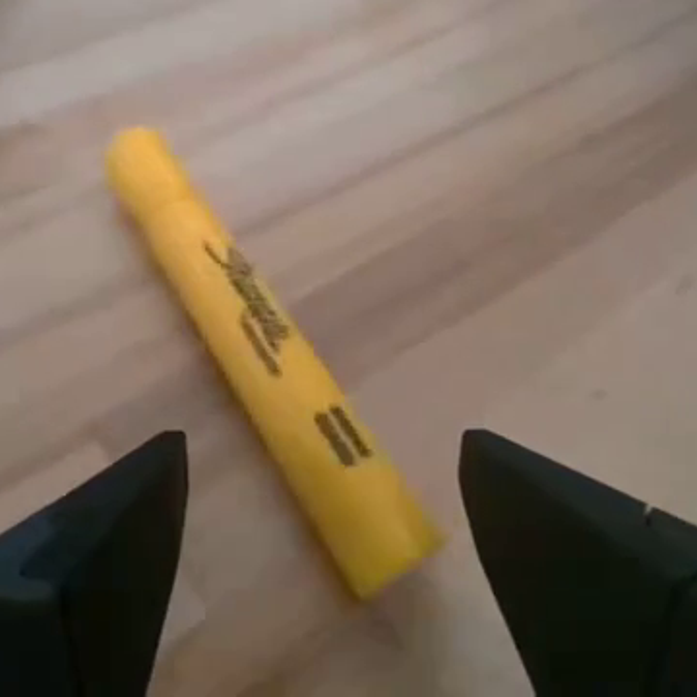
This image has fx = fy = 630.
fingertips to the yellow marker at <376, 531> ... 1.4 cm
